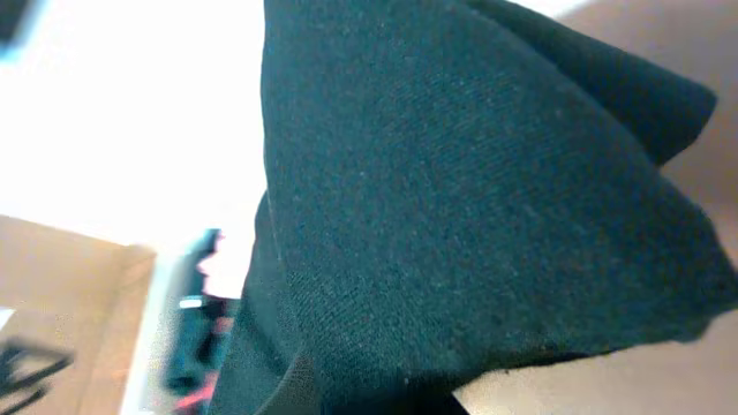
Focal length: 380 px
In three-dimensional space, how far apart are the spot at pixel (x=687, y=356) and the spot at pixel (x=652, y=380)?
0.03 metres

Which is nearer in depth, the spot at pixel (x=123, y=82) or the spot at pixel (x=201, y=348)?
the spot at pixel (x=201, y=348)

Now find how far the spot at pixel (x=123, y=82) is from the spot at pixel (x=620, y=370).
0.67 metres

What depth does the camera see the spot at pixel (x=687, y=356) at?
0.25 metres

